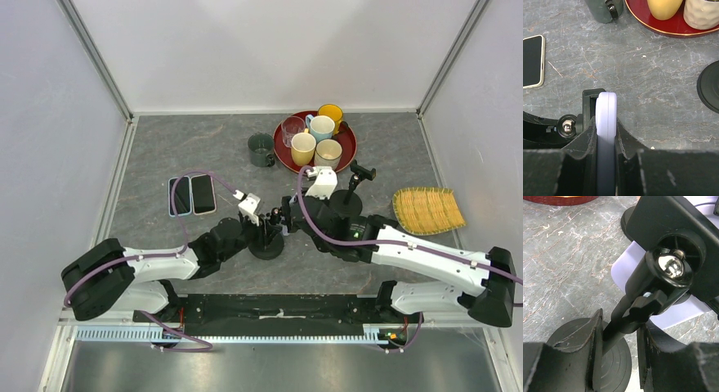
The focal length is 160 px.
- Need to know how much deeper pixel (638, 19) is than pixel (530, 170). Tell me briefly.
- 13.3 inches more distance.
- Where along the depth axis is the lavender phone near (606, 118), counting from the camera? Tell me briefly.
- Depth: 4.2 inches.
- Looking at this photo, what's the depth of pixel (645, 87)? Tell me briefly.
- Approximately 14.0 inches.
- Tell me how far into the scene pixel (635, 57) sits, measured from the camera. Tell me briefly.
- Around 14.8 inches.
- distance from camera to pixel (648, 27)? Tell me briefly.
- Its depth is about 14.2 inches.
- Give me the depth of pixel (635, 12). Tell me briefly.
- 15.6 inches or so.
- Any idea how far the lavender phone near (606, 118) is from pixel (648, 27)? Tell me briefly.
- Estimated: 12.4 inches.
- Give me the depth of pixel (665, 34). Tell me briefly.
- I'd say 14.0 inches.
